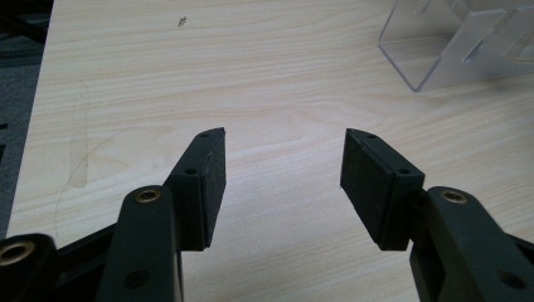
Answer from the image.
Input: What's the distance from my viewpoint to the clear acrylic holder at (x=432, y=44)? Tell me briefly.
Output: About 25.5 cm.
